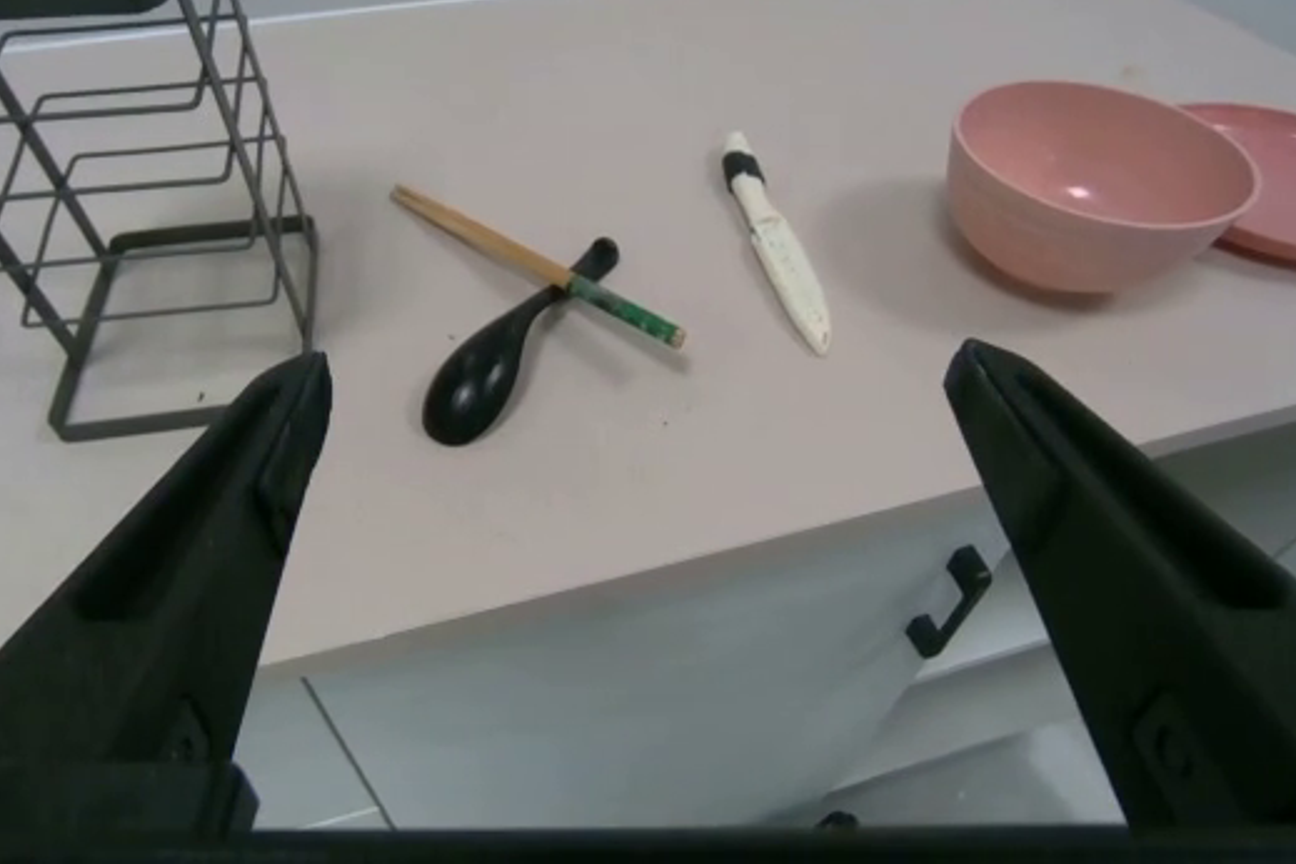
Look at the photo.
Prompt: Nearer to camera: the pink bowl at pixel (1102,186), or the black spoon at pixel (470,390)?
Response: black spoon

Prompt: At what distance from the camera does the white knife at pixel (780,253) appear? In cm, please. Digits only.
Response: 45.8

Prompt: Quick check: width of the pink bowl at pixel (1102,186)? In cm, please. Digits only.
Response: 14.3

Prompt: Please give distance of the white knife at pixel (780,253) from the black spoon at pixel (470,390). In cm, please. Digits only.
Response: 20.2

